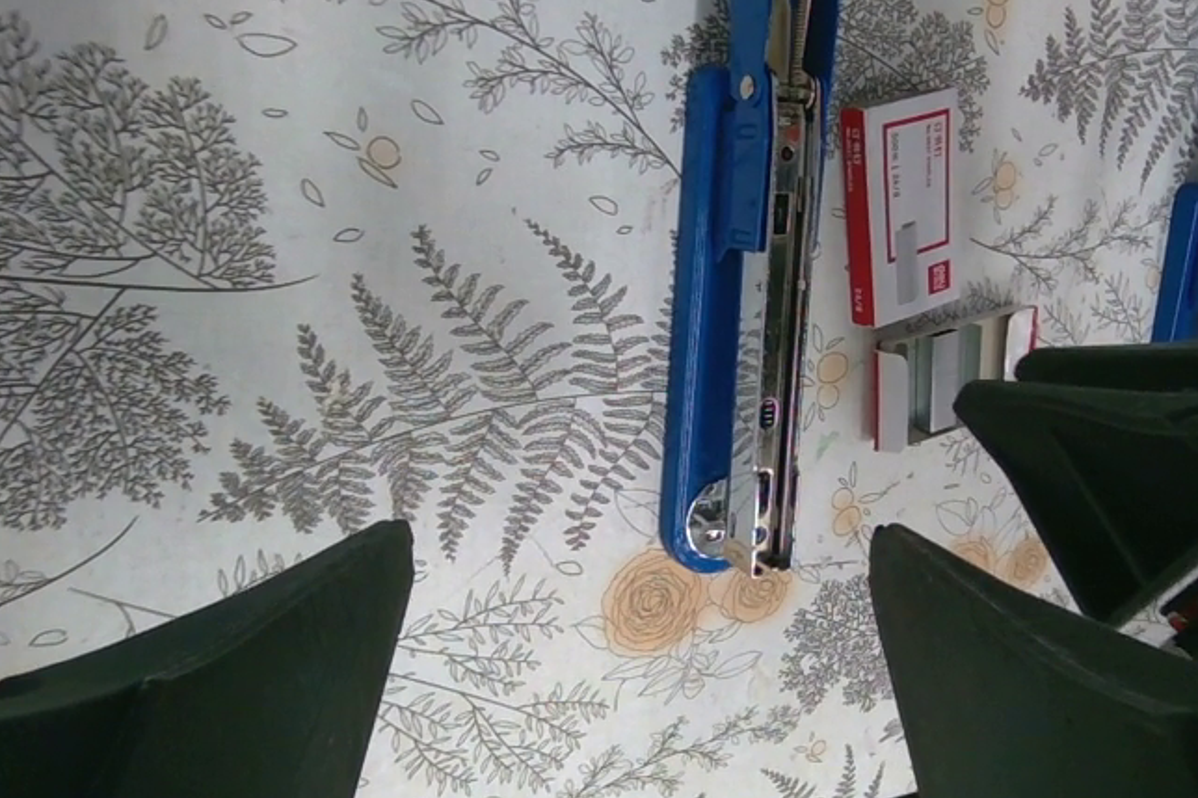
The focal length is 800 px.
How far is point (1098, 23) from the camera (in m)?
0.280
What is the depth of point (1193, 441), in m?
0.181
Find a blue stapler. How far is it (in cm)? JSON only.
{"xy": [761, 93], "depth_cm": 20.6}
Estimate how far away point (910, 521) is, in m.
0.313
